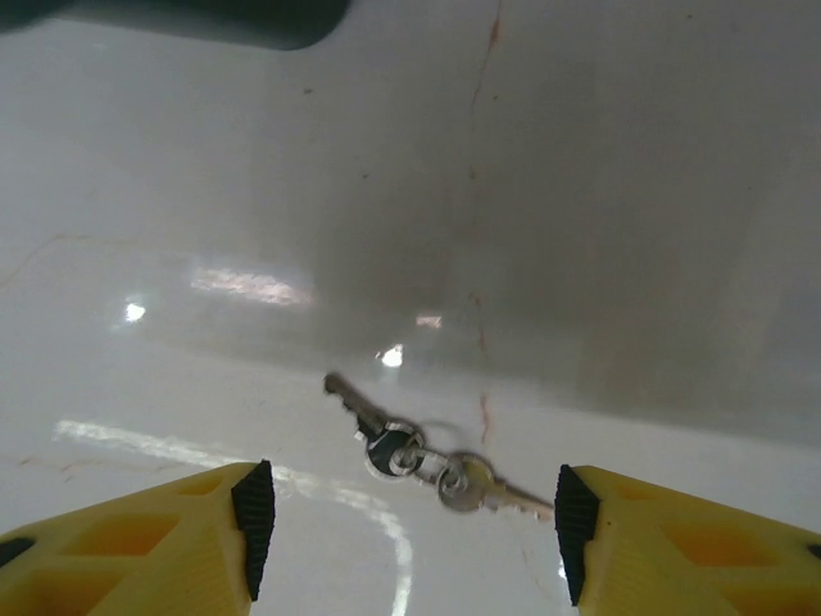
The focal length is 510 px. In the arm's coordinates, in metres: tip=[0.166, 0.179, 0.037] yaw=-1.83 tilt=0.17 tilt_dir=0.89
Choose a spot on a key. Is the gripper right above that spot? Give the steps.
Key: pixel (468, 487)
Spot straight below the gripper: (432, 412)
Offset right in the picture ≈ 0.010 m
Offset up in the picture ≈ -0.020 m
Picture right, in the arm's axes = (cos(yaw), sin(yaw)) = (cos(-1.83), sin(-1.83)) = (-0.256, -0.967)
Picture up, in the arm's axes = (-sin(yaw), cos(yaw)) = (0.967, -0.256)
Move = offset right × picture right + offset up × picture up = 0.010 × (-0.256, -0.967) + (-0.020) × (0.967, -0.256) = (-0.022, -0.005) m
New position = tip + move = (0.166, 0.179) + (-0.022, -0.005) = (0.144, 0.174) m
Length of the move = √((-0.022)² + (-0.005)²) = 0.023 m
Lined up (within 0.02 m)? 0.023 ≥ 0.02, so no
